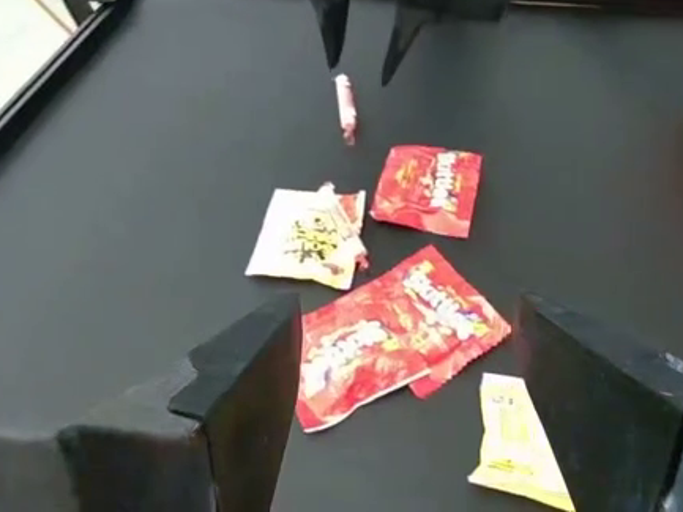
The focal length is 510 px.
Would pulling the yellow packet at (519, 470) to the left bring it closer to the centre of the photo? yes
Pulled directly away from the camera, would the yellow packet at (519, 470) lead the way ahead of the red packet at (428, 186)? no
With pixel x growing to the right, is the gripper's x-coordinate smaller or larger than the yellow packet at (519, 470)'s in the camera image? smaller
